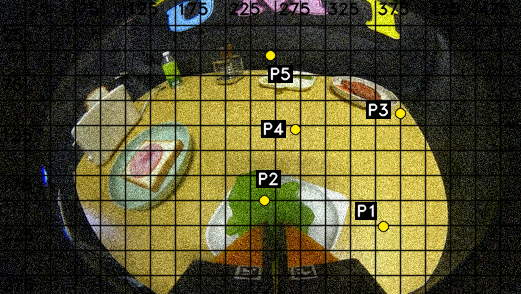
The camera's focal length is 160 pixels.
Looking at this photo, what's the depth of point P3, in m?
Approx. 0.322 metres

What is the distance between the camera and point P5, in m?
Approx. 0.564 metres

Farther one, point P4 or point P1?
Point P4

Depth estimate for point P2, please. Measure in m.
Approx. 0.162 metres

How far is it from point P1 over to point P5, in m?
Approx. 0.721 metres

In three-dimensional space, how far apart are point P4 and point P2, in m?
Approx. 0.180 metres

